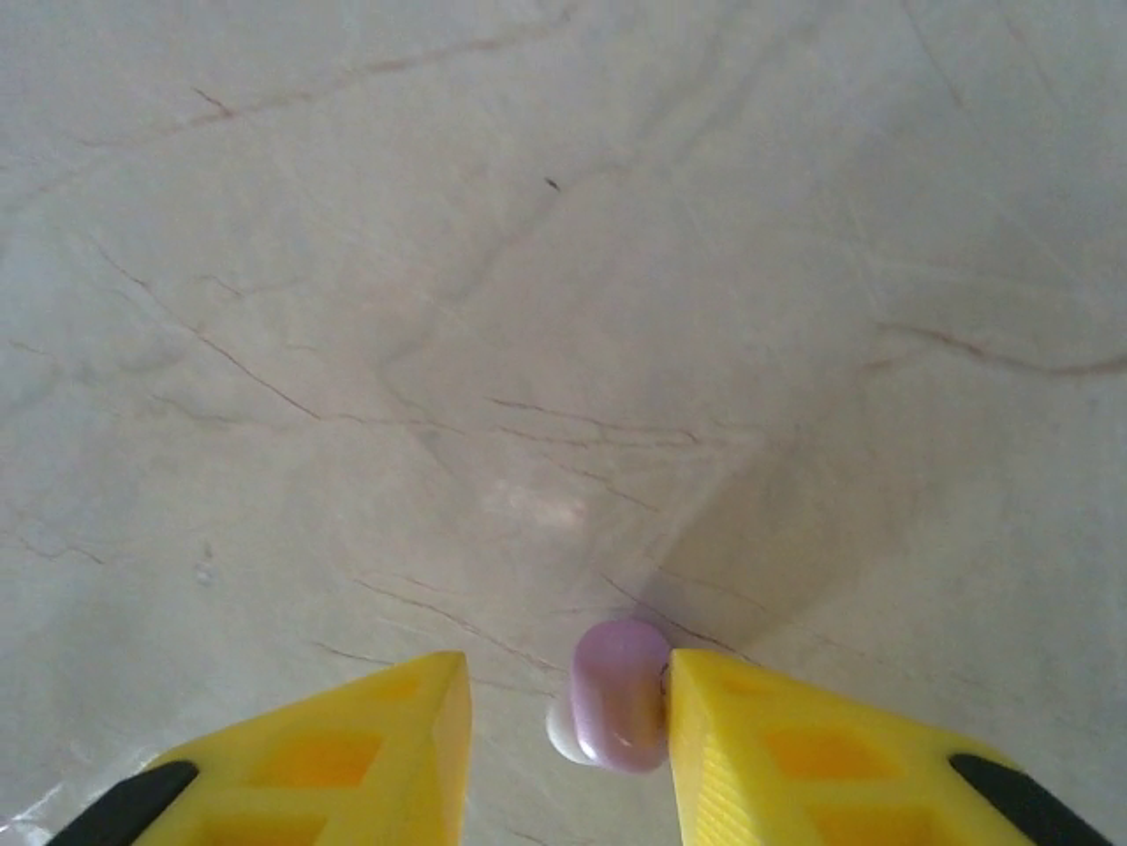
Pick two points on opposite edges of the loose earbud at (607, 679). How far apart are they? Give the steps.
Real span ~ 2.1 cm
Endpoints: (605, 766), (610, 620)
Span in the image = sqrt((610 - 605)**2 + (766 - 620)**2) = 146 px
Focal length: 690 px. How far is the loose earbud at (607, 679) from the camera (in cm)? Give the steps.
Depth = focal length * real span / span in the image = 690 * 2.1 / 146 = 9.9 cm
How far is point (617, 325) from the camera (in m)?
0.092
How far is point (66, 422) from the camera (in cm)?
15.5
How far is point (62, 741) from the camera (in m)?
0.203
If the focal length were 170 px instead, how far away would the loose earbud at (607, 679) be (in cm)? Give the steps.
Depth = focal length * real span / span in the image = 170 * 2.1 / 146 = 2.4 cm
